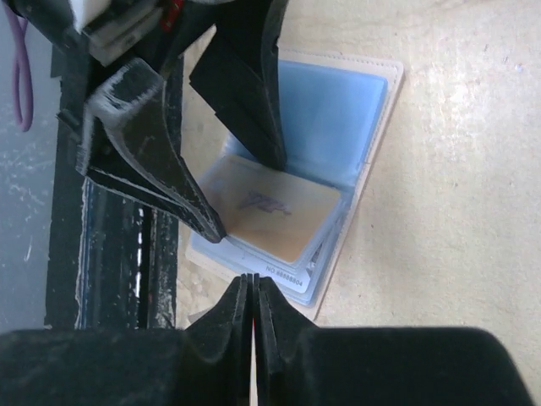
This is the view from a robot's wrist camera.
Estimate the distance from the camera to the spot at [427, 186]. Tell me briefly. The depth is 0.200 m.
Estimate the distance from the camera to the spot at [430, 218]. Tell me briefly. The depth is 0.198 m.
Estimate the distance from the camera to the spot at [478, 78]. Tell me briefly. The depth is 0.194 m.
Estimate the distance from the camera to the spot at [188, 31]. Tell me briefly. The depth is 0.141 m.
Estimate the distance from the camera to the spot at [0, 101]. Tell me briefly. The depth is 0.391 m.
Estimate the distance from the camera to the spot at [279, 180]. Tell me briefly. The depth is 0.225 m.
